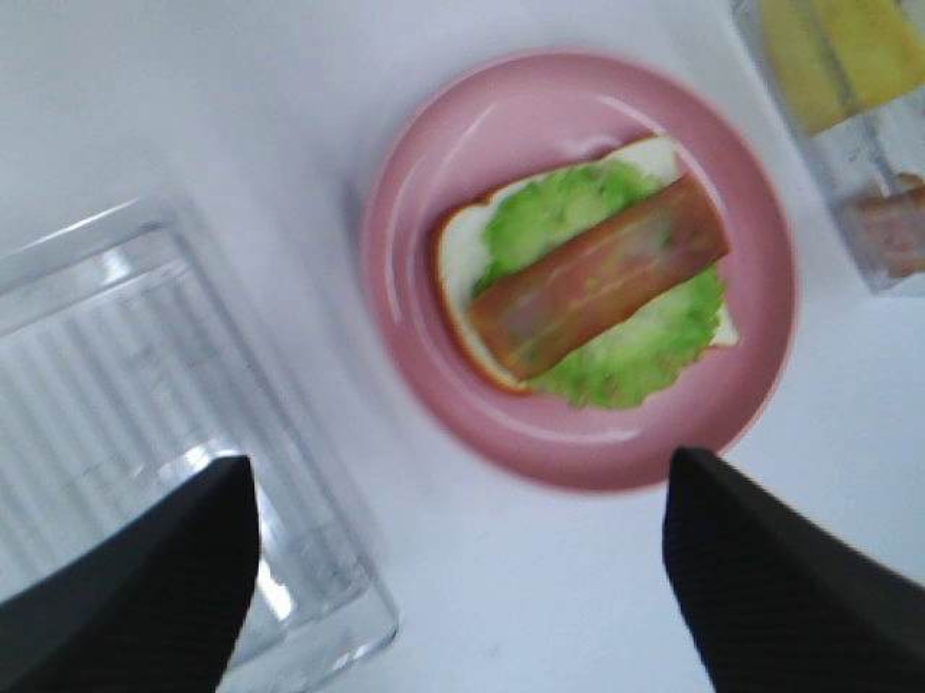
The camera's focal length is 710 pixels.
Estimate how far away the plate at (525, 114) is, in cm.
33.7
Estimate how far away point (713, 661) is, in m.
0.104
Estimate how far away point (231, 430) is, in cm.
31.4
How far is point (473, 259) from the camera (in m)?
0.317
